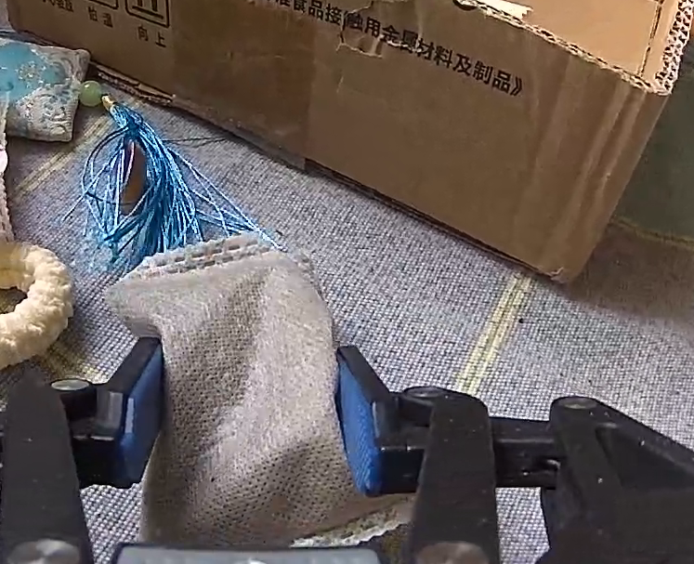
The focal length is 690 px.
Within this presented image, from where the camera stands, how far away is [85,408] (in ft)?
0.32

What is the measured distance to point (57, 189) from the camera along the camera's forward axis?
0.21 meters

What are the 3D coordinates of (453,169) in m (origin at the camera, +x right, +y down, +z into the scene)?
(0.032, -0.032, 0.199)

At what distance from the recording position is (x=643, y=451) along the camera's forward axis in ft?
0.28

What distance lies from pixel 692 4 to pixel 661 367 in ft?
0.38

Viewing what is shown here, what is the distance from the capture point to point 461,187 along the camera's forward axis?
7.95 inches

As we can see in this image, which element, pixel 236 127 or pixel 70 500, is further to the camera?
pixel 236 127

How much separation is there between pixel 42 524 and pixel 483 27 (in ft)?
0.49

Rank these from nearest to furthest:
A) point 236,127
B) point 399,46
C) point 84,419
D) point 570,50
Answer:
point 84,419, point 570,50, point 399,46, point 236,127

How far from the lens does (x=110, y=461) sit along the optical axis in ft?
0.30

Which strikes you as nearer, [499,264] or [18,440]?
[18,440]

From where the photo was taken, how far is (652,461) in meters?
0.08

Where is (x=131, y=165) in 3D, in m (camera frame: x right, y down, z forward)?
(-0.069, -0.037, 0.213)

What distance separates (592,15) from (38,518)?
0.34 meters

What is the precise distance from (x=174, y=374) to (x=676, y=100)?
27.5 cm

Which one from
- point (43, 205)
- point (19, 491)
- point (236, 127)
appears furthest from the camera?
point (236, 127)

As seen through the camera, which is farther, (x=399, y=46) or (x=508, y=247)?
(x=508, y=247)

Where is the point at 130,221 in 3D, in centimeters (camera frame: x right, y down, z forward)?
(-6.5, -1.8, 20.2)

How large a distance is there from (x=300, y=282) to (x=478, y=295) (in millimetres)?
83

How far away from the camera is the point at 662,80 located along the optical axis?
0.16 meters

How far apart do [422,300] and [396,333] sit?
0.01 metres

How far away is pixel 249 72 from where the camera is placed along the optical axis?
212mm

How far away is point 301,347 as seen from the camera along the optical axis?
13.4 centimetres
